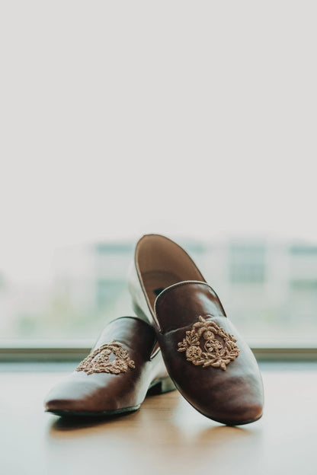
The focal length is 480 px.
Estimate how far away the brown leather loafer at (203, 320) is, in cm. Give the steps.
Edges: (139, 239), (252, 422)
Physical size: about 31.0 cm
Size in pixels = sqrt((252 - 139)^2 + (422 - 239)^2) = 215 px
Depth = focal length * physical size / size in pixels = 480 * 31.0 / 215 = 69.2 cm
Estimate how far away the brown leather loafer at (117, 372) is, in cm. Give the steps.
Edges: (52, 389), (174, 388)
Physical size: about 18.2 cm
Size in pixels = sqrt((174 - 52)^2 + (389 - 388)^2) = 122 px
Depth = focal length * physical size / size in pixels = 480 * 18.2 / 122 = 71.6 cm
